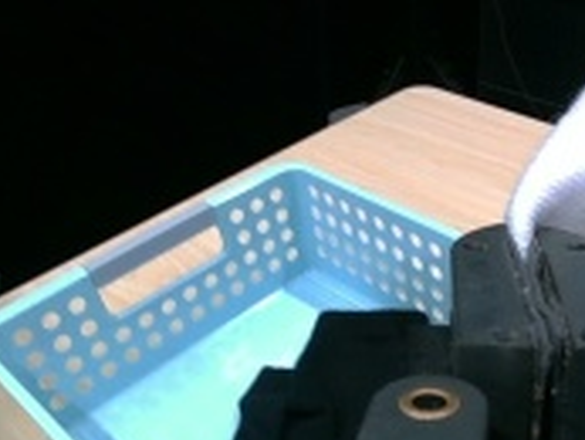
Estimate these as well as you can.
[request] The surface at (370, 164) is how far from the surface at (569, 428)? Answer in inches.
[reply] 22.6 in
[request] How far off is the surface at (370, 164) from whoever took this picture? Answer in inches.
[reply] 25.2 in
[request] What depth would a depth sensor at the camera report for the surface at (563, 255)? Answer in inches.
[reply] 3.7 in
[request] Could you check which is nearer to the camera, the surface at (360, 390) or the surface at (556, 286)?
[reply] the surface at (556, 286)
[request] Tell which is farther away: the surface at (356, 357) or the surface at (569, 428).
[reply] the surface at (356, 357)
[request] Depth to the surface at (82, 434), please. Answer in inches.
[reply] 17.2 in
